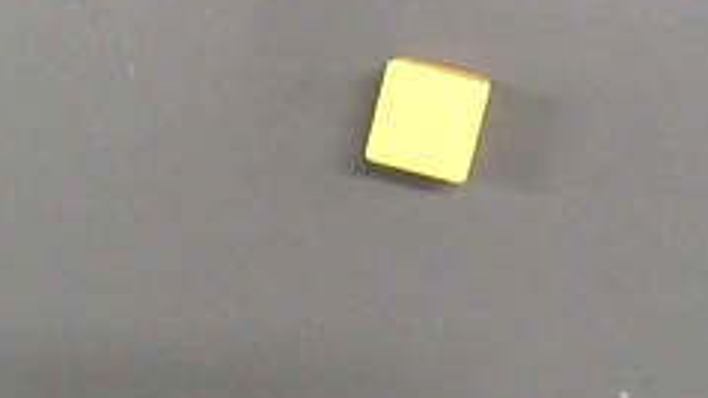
Give me the range from the camera to the yellow block.
A: 384 millimetres
B: 572 millimetres
Answer: B
i wonder if the yellow block is wider than 40 millimetres
A: Yes
B: No
Answer: A
